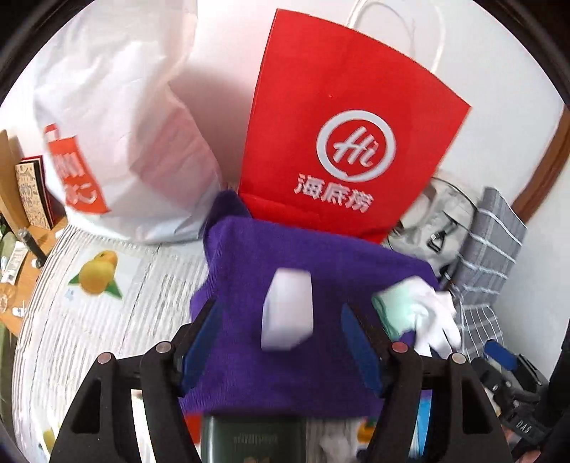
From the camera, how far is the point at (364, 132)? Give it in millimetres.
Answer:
About 185 mm
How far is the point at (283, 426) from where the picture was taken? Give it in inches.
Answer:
About 5 in
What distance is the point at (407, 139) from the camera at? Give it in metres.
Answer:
About 0.18 m
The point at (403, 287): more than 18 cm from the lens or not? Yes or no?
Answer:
Yes
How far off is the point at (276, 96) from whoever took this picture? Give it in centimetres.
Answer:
About 17 cm
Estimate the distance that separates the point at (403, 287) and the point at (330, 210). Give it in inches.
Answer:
About 6 in
